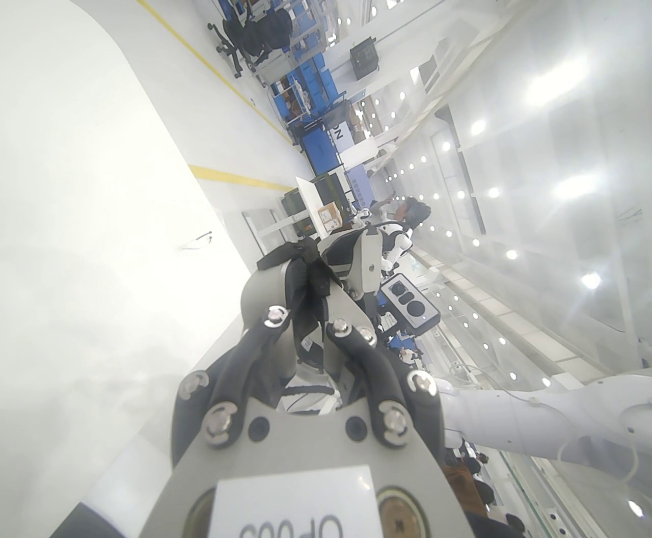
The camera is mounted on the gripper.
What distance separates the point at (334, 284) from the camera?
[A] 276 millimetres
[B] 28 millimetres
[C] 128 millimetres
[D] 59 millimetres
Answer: [C]
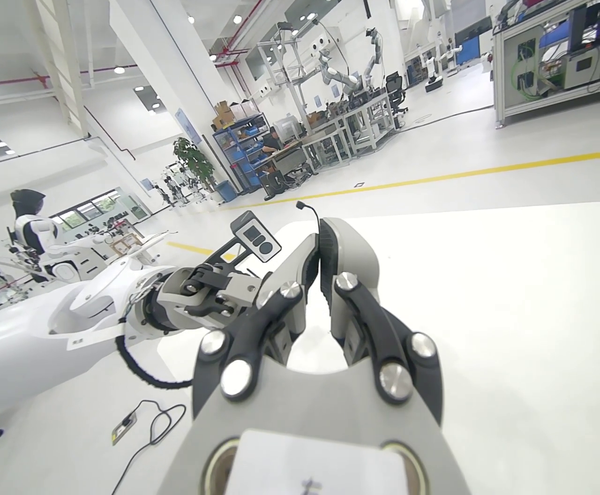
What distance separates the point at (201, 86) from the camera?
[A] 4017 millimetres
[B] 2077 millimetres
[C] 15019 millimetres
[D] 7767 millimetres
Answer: [A]
